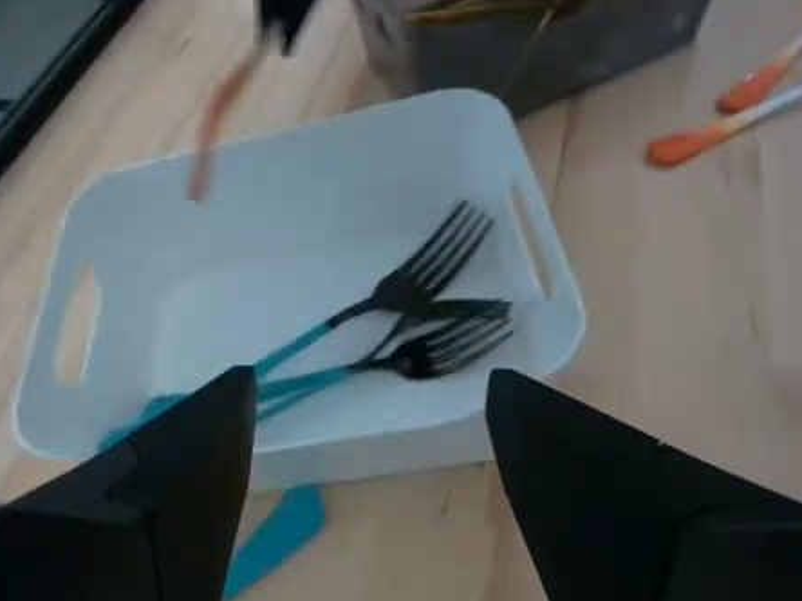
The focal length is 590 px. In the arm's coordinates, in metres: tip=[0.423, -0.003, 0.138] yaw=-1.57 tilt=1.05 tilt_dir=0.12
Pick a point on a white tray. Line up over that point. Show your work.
White tray: pixel (226, 273)
Spot straight below the gripper: (435, 586)
Gap right in the image ≈ -0.094 m
Gap up in the image ≈ 0.160 m
Image right, in the arm's axes = (cos(yaw), sin(yaw)) = (cos(-1.57), sin(-1.57)) = (0.001, -1.000)
Image up, in the arm's axes = (-sin(yaw), cos(yaw)) = (1.000, 0.001)
Move = gap right × image right + gap up × image up = -0.094 × (0.001, -1.000) + 0.160 × (1.000, 0.001) = (0.160, 0.094) m
New position = tip + move = (0.423, -0.003) + (0.160, 0.094) = (0.583, 0.091) m
Length of the move = √(0.160² + 0.094²) = 0.186 m
Lined up already (within 0.02 m)? 0.186 ≥ 0.02, so no
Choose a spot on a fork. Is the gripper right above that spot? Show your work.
Fork: pixel (672, 150)
Spot straight below the gripper: (435, 586)
Gap right in the image ≈ 0.146 m
Gap up in the image ≈ 0.195 m
Image right, in the arm's axes = (cos(yaw), sin(yaw)) = (cos(-1.57), sin(-1.57)) = (0.001, -1.000)
Image up, in the arm's axes = (-sin(yaw), cos(yaw)) = (1.000, 0.001)
Move = gap right × image right + gap up × image up = 0.146 × (0.001, -1.000) + 0.195 × (1.000, 0.001) = (0.195, -0.146) m
New position = tip + move = (0.423, -0.003) + (0.195, -0.146) = (0.618, -0.149) m
Length of the move = √(0.195² + (-0.146)²) = 0.244 m
Lined up (within 0.02 m)? 0.244 ≥ 0.02, so no
